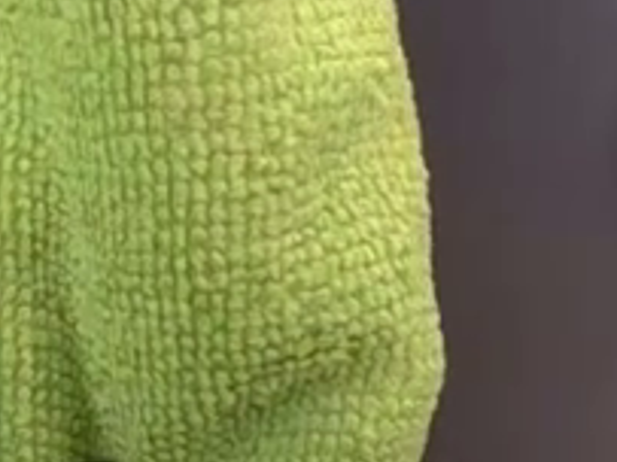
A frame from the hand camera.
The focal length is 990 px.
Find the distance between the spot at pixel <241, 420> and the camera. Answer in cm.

8.9

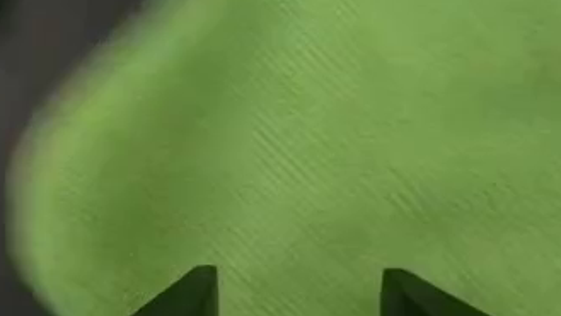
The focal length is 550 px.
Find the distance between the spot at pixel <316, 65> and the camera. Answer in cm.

13.5

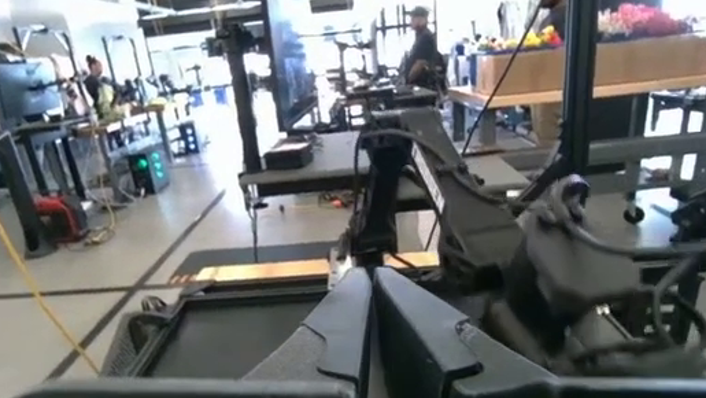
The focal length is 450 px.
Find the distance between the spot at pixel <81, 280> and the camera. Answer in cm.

293.9

